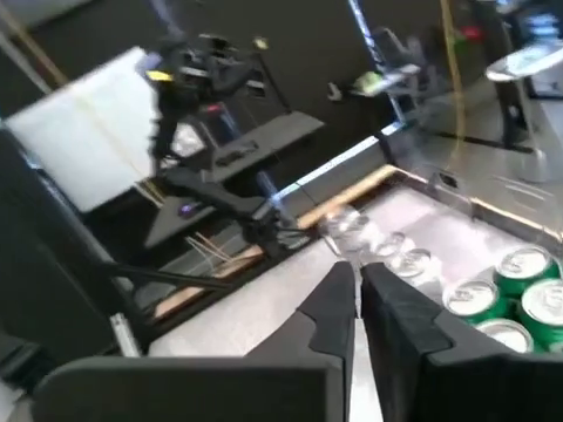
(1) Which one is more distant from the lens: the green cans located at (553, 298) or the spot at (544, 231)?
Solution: Farther: the spot at (544, 231)
